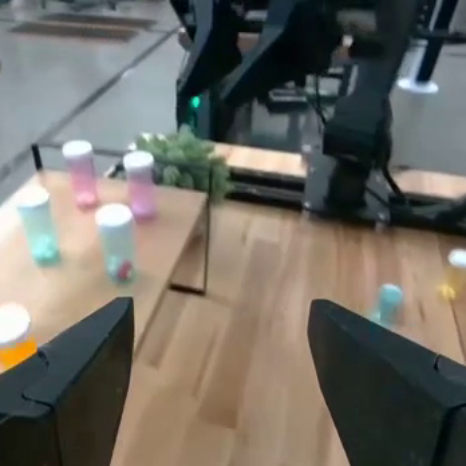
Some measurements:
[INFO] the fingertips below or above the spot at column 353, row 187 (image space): Below
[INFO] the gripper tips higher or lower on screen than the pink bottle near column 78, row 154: Lower
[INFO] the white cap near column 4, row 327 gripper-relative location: Left 4.5 inches, then down 2.7 inches, then forward 4.4 inches
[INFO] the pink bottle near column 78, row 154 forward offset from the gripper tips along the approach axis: 12.1 inches
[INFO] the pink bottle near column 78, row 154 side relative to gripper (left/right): Left
